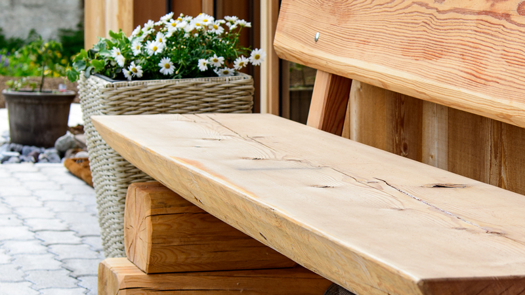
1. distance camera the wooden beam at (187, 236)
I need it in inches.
104.8 in
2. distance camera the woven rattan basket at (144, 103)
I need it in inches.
121.8 in
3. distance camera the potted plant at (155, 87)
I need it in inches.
121.6 in
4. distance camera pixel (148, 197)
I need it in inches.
103.4 in
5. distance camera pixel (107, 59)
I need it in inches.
126.9 in
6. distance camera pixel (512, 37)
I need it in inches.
91.3 in
